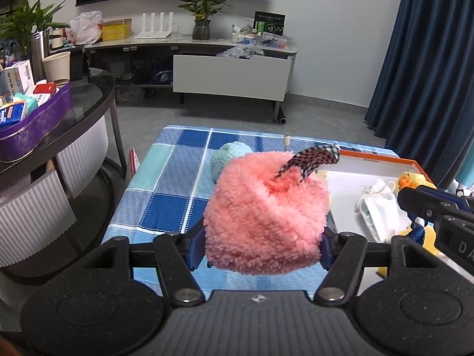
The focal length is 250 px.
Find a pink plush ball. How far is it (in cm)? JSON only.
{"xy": [266, 214], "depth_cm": 11.5}
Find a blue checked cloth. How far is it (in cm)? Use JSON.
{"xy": [170, 172], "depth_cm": 35.7}
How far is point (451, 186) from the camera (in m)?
1.169
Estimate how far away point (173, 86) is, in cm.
109.5
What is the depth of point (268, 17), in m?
1.226
